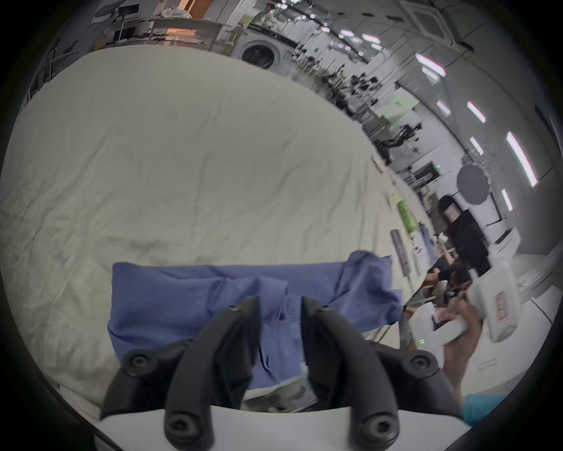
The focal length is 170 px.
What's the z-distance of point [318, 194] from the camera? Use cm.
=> 33.4 cm
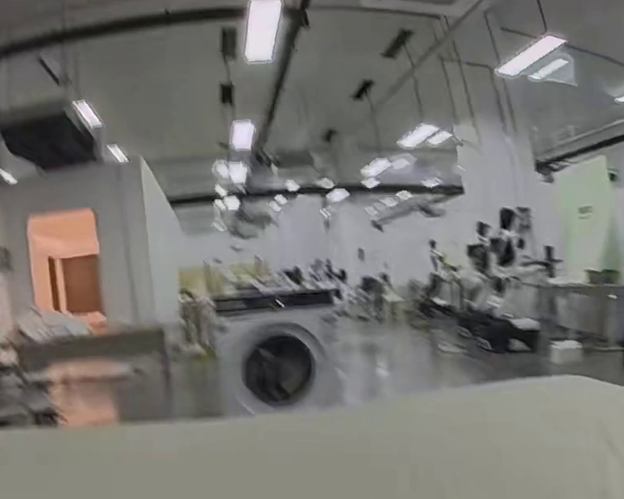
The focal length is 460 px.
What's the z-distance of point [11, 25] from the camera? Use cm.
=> 527.9 cm
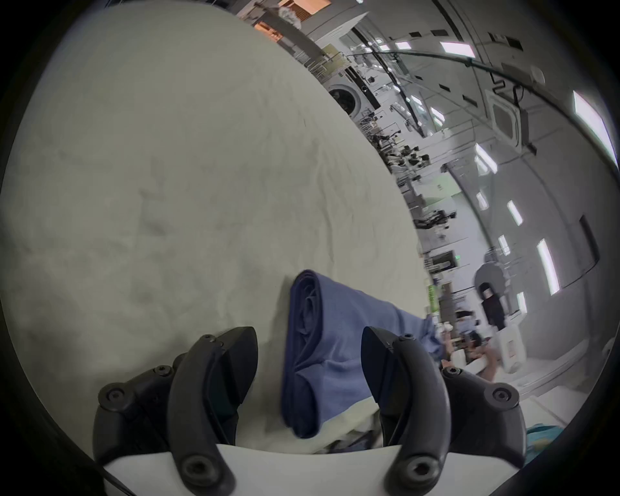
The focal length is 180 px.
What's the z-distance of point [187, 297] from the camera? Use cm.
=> 8.2 cm
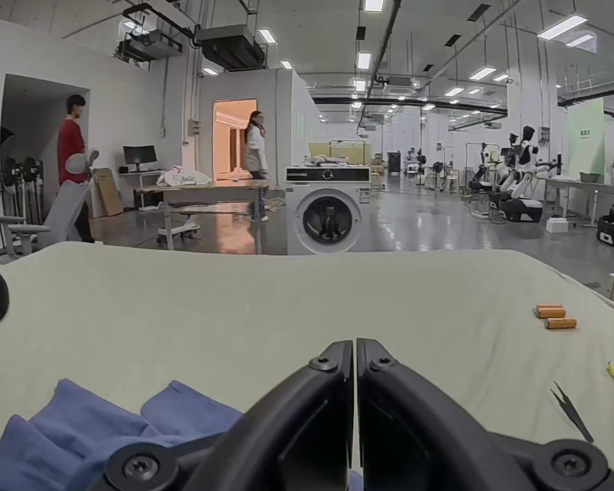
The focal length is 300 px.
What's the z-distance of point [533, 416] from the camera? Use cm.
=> 28.7 cm
